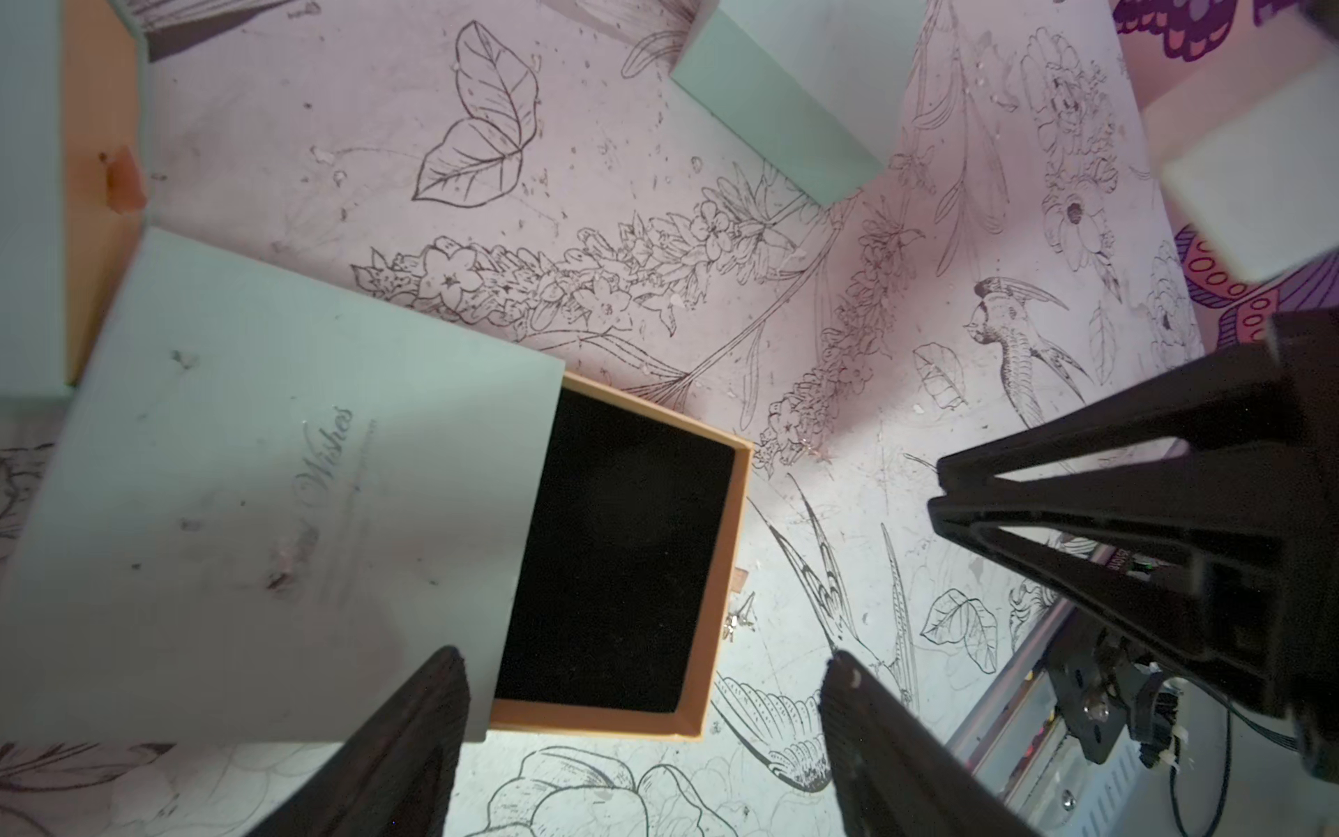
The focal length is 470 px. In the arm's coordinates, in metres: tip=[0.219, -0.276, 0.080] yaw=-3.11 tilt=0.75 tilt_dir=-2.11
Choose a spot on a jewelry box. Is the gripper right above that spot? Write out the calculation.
Jewelry box: at (274, 492)
Going straight down, the gripper lands at: (573, 616)
Offset right in the picture ≈ -0.071 m
Offset up in the picture ≈ 0.035 m
Picture right, in the arm's axes = (cos(yaw), sin(yaw)) = (cos(-3.11), sin(-3.11)) = (-1.000, -0.032)
Picture up, in the arm's axes = (-sin(yaw), cos(yaw)) = (0.032, -1.000)
Move = offset right · picture right + offset up · picture up = -0.071 · (-1.000, -0.032) + 0.035 · (0.032, -1.000) = (0.072, -0.033) m
Goal = tip + move = (0.219, -0.276) + (0.072, -0.033) = (0.291, -0.309) m
Length of the move = √(0.072² + (-0.033)²) = 0.079 m
Lined up (within 0.02 m)? 0.079 ≥ 0.02, so no
